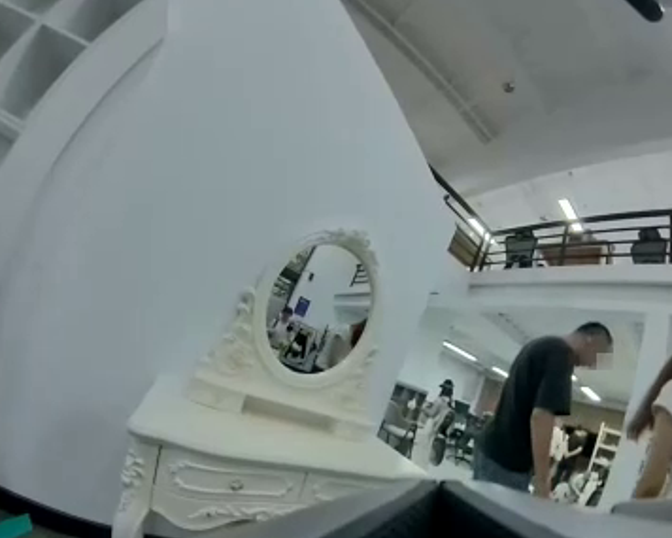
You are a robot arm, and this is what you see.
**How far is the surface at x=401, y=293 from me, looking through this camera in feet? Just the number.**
4.5

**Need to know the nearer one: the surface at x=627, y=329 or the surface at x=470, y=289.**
surface at x=627, y=329

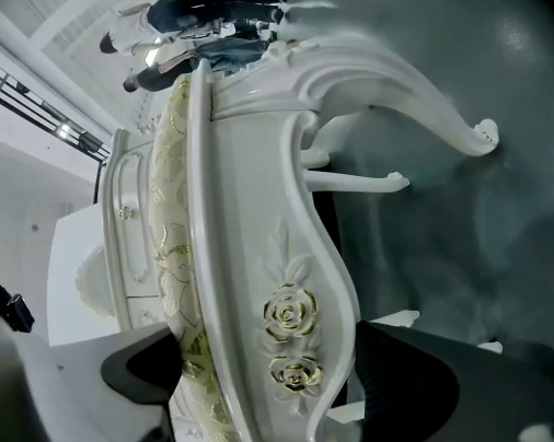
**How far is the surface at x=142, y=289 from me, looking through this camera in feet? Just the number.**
1.0

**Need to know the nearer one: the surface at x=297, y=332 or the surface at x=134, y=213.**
surface at x=297, y=332

